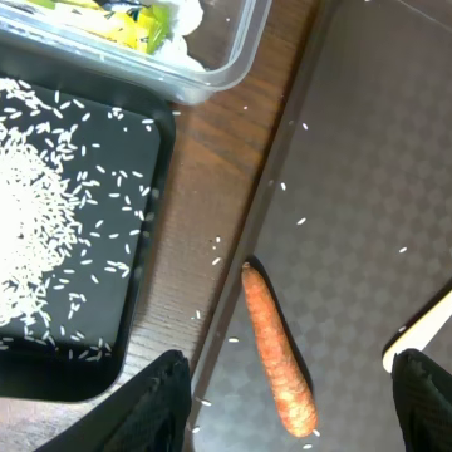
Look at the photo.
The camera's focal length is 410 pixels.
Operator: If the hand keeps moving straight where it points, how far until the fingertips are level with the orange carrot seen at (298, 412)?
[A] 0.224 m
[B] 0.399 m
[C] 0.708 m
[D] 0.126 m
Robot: D
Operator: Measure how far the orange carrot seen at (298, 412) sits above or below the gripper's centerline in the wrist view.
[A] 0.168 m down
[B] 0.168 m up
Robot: A
